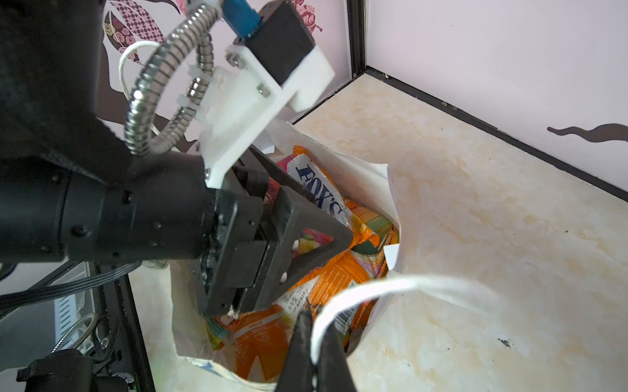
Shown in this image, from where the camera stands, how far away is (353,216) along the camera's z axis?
23.1 centimetres

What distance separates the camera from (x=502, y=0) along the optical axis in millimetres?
385

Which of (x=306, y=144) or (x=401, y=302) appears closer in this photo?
(x=306, y=144)

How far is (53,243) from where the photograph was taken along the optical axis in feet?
0.334

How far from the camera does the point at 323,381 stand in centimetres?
6.4

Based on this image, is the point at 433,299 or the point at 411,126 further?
the point at 411,126

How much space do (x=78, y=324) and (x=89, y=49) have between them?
565mm

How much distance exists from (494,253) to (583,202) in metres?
0.168

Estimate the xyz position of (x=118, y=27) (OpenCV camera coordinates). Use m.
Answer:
(-0.305, -0.246, 0.369)

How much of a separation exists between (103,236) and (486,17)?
58.6cm

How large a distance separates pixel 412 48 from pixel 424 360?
0.573 m

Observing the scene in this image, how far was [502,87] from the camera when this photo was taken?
45.8cm

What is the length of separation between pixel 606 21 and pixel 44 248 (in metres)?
0.596

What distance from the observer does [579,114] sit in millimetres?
398

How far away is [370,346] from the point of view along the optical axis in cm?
35.1

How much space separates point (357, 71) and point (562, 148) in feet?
1.588

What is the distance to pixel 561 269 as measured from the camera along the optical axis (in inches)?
13.74

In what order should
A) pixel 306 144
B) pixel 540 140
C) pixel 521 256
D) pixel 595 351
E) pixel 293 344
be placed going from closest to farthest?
pixel 293 344 < pixel 306 144 < pixel 595 351 < pixel 521 256 < pixel 540 140

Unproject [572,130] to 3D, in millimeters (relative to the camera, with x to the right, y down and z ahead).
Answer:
(442, -105, 417)

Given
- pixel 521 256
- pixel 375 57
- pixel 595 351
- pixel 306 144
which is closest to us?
pixel 306 144

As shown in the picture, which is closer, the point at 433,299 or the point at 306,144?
the point at 306,144

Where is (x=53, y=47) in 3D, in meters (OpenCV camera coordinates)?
(-0.074, -0.040, 0.067)

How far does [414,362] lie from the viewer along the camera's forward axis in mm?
334
